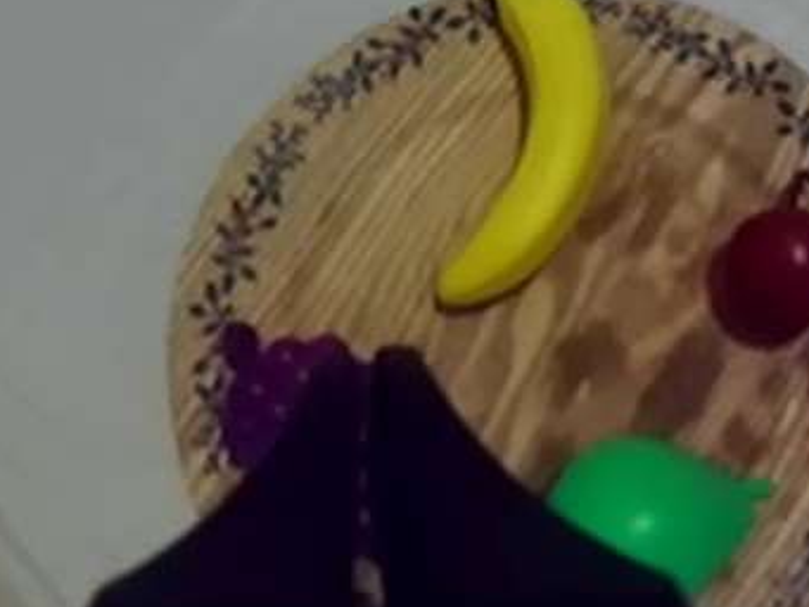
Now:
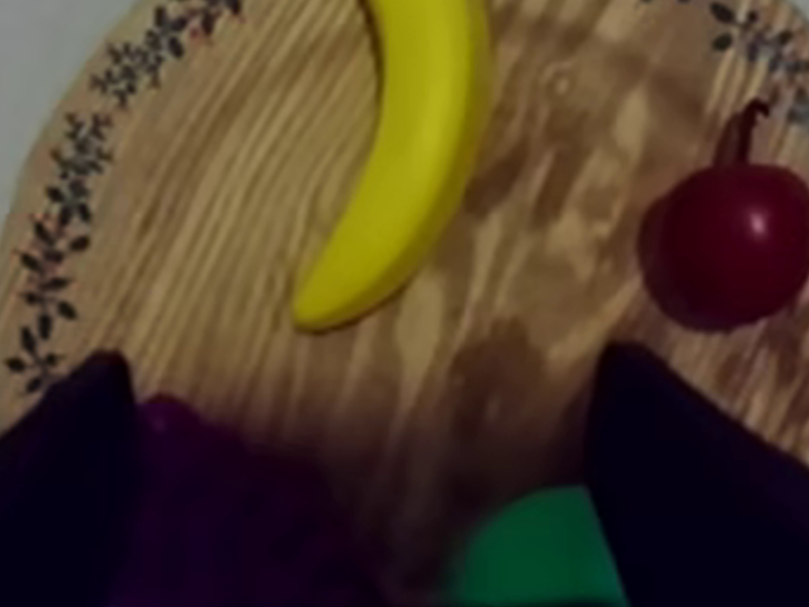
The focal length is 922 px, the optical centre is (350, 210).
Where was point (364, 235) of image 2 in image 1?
[504, 233]
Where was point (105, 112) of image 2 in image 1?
[304, 123]
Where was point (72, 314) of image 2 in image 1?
[252, 277]
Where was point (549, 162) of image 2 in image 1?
[644, 206]
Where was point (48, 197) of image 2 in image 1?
[247, 183]
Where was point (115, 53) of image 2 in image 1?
[317, 80]
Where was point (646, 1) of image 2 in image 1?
[729, 93]
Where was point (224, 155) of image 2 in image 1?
[394, 170]
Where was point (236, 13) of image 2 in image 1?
[417, 64]
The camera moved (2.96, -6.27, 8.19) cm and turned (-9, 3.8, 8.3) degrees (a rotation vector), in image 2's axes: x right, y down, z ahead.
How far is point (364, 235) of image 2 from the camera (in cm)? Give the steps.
In image 1: (504, 233)
Lens distortion: small
Corrected for the turn = (504, 233) rotated by (9, -3.8, -8.3) degrees = (434, 70)
Parallax in y = 70 - 235 = -165 px
Pixels from centre = 70 - 210 = -140 px
Depth = (focal length * move down - pixels from centre * move ahead) / parallax = (922 * (-6.27) - (-140) * 8.19) / (-165) = (-5780.94 - (-1146.6)) / (-165) = -4634.34 / (-165) = 28.1 cm
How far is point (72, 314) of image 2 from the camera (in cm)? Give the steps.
In image 1: (252, 277)
Lens distortion: too large to triangulate
Depth by eye ≈ 31.2 cm
